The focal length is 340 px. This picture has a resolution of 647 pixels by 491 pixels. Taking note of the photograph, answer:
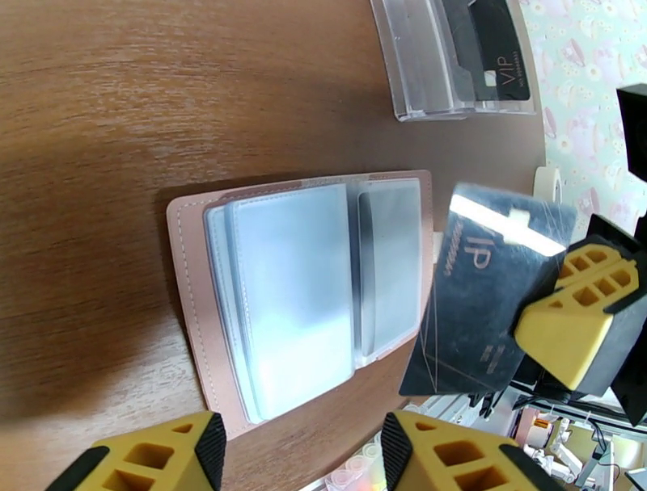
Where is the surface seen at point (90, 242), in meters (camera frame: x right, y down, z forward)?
(-0.069, -0.004, 0.092)

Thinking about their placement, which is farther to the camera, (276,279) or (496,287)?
(276,279)

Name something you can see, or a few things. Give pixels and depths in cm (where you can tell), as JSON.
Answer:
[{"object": "black held credit card", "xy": [485, 300], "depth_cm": 10.4}, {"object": "tape roll", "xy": [547, 184], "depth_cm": 39.6}, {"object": "black boxed card", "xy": [497, 57], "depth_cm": 15.9}, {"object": "clear box", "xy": [420, 73]}]

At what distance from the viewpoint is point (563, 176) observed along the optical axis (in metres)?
0.508

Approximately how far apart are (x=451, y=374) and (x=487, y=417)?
39.0cm

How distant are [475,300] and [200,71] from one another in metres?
0.126

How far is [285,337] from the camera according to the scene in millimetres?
138

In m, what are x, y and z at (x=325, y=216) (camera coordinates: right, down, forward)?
(0.008, -0.016, 0.142)

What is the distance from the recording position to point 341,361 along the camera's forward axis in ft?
0.534

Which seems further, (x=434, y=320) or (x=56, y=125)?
(x=434, y=320)

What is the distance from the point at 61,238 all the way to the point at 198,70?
0.075m

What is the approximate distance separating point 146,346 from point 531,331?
138mm

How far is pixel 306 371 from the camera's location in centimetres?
14.9

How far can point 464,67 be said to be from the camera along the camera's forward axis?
0.567 ft

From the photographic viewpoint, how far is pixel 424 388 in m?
0.123

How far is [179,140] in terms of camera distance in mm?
106

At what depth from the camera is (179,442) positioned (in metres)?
0.066

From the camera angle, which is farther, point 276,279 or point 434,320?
point 276,279
